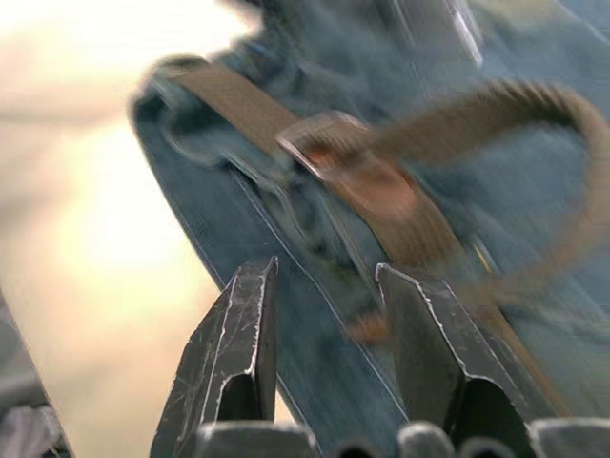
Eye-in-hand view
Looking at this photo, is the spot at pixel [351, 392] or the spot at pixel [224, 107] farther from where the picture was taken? The spot at pixel [224, 107].
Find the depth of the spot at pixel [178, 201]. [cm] 17.5 cm.
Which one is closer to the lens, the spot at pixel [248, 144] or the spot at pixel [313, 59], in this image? The spot at pixel [248, 144].
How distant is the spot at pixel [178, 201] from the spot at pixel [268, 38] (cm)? 10.9 cm.
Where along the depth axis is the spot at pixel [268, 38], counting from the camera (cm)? 21.2 cm.
